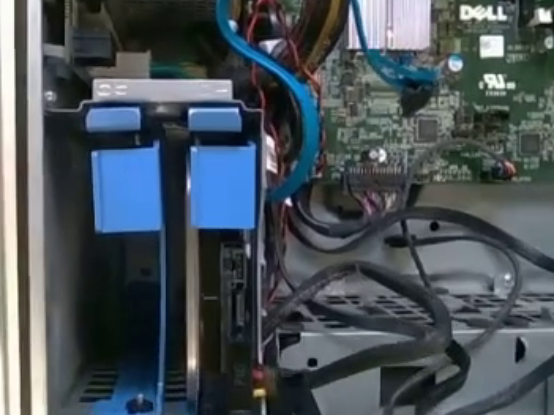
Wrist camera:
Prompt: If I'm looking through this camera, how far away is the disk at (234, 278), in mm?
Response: 205 mm

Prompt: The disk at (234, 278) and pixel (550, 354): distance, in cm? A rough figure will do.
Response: 15 cm

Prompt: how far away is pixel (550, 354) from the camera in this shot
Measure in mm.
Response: 279 mm

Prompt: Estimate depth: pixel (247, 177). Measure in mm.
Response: 199 mm

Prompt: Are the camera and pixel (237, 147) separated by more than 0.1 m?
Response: yes

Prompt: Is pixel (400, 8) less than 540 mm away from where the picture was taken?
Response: yes

